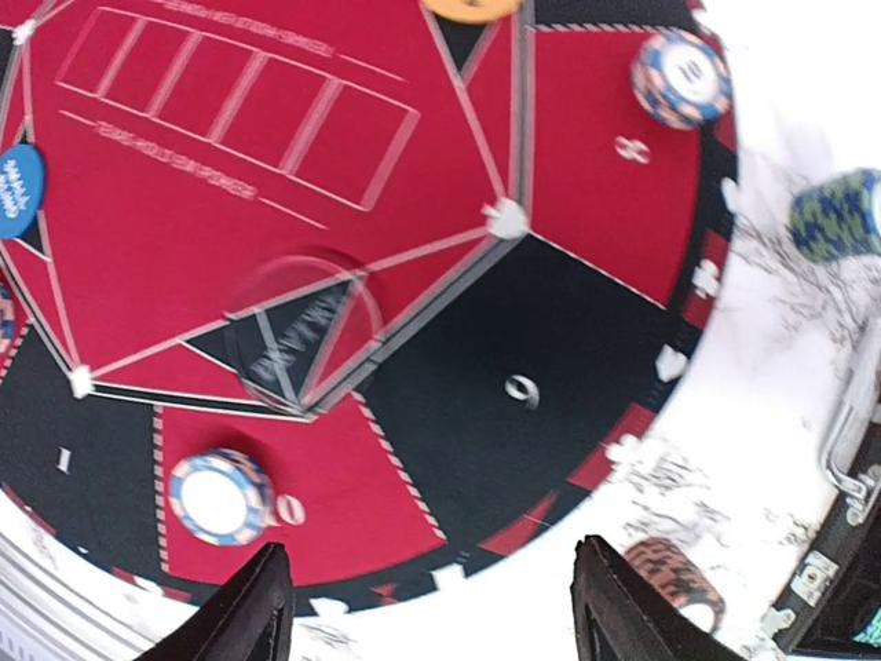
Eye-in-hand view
wrist camera vertical offset from the tool axis to the round blue disc seen at (29,165)
That's 0.086m up, gripper frame.
Which way is the round blue disc seen at (29,165) from the fingertips, left or right, and how far?
Looks like 0.199m to the left.
Along the gripper's pointing direction, would the round blue disc seen at (29,165) lie beyond a 0.2m advance? (yes/no)
no
